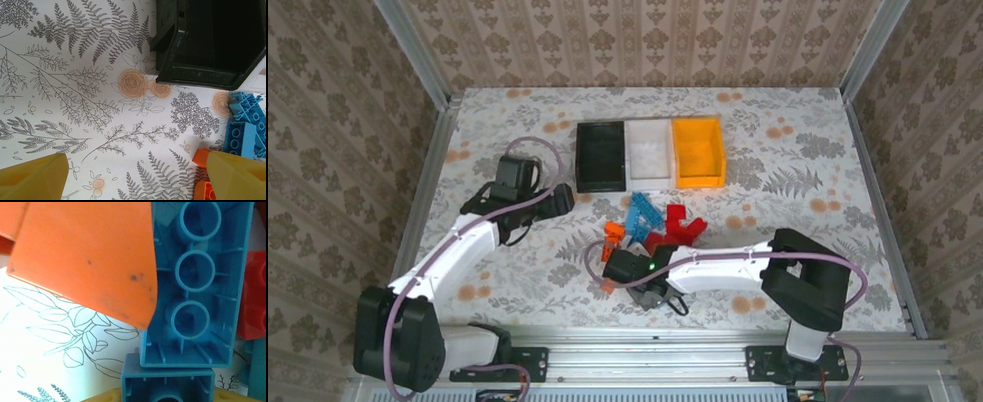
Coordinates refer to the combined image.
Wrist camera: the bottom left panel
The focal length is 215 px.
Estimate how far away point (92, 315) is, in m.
0.087
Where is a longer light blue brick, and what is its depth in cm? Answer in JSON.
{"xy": [196, 277], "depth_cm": 7.6}
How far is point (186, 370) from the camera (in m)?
0.073
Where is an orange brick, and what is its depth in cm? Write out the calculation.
Position in the image: (84, 250)
Edge pixels: (10, 256), (154, 256)
Size in the image = 154 - 10 = 144 px
Actual size ~ 3.5 cm
Distance = focal length * actual size / size in the image = 215 * 3.5 / 144 = 5.2 cm
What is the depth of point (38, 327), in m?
0.085
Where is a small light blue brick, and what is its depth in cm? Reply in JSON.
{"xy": [150, 392], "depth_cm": 8.0}
